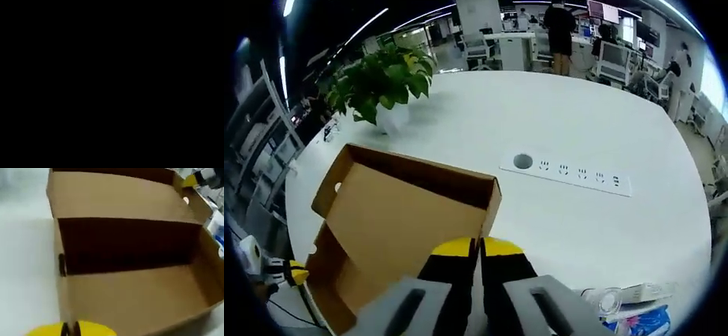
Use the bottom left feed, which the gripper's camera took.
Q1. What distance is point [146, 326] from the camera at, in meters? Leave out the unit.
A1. 0.198

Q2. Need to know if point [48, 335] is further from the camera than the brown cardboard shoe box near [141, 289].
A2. No.

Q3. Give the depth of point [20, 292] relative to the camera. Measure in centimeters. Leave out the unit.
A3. 19.1

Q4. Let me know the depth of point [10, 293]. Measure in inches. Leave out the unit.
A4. 7.3

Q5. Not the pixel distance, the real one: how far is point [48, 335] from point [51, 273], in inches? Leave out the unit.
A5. 6.3

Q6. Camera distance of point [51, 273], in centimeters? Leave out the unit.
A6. 23.1

